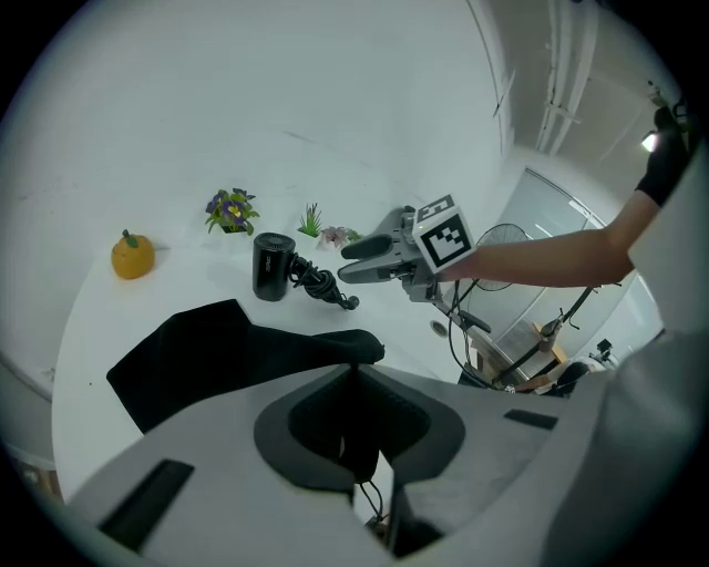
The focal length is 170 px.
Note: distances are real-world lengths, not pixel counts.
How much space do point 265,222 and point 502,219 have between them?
2876 mm

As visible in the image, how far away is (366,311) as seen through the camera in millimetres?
408

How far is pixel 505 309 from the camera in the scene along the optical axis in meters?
1.946

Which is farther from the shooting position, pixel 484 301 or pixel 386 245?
pixel 484 301

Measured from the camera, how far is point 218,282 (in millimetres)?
287

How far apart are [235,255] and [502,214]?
116.96 inches

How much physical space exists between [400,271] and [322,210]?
40.5cm

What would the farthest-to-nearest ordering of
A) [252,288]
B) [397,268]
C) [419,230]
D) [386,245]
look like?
1. [252,288]
2. [386,245]
3. [397,268]
4. [419,230]

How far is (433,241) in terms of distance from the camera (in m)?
0.184

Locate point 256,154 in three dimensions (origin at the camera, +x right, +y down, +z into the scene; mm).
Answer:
(-222, -299, 297)

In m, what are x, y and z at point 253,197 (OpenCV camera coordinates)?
(-0.243, -0.211, 0.347)

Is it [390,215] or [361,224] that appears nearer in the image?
[361,224]

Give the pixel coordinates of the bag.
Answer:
(211, 348)

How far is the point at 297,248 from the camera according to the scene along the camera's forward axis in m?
0.490

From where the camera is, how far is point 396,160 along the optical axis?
56.0 cm

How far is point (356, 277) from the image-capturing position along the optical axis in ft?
0.813

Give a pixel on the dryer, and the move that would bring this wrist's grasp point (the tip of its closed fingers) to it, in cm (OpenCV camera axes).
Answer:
(274,266), offset (-13.9, -8.2, 15.2)

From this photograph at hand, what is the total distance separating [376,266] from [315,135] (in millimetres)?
404

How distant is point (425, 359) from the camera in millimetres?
351
